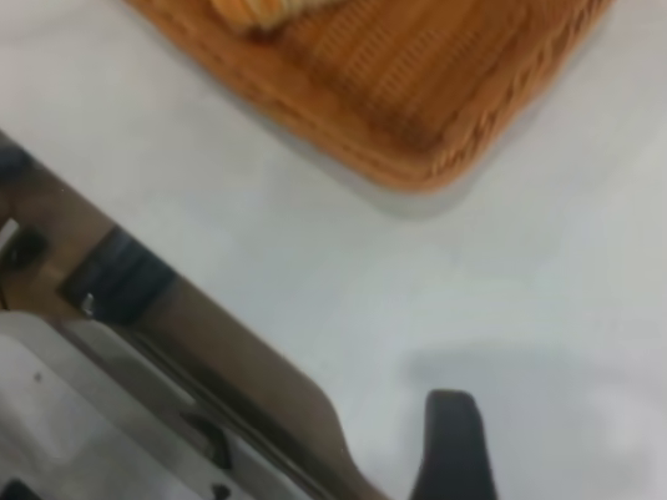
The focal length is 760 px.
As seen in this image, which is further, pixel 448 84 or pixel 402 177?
pixel 448 84

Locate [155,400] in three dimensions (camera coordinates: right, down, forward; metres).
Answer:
(-0.196, 0.167, 0.838)

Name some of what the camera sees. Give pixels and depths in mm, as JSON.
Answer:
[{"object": "basket", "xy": [444, 87], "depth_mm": 463}]

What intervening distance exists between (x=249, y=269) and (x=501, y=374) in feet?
0.541

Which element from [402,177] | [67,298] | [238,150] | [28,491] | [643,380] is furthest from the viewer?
[67,298]

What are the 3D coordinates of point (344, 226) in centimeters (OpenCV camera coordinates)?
(0.7, -1.5, 46.9)

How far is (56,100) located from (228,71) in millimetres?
158

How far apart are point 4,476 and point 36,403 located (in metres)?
0.079

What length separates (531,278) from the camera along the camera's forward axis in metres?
0.453

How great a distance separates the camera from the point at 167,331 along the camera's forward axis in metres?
1.329

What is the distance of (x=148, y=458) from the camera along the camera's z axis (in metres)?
0.763

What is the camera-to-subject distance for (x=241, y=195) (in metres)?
0.478

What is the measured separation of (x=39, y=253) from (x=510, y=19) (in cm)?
112.2

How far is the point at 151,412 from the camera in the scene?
79.5 cm

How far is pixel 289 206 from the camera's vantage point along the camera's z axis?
0.474m

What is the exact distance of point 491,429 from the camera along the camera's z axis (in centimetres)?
44.6

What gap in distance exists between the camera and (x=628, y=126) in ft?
1.504

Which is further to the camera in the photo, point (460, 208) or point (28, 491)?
point (28, 491)
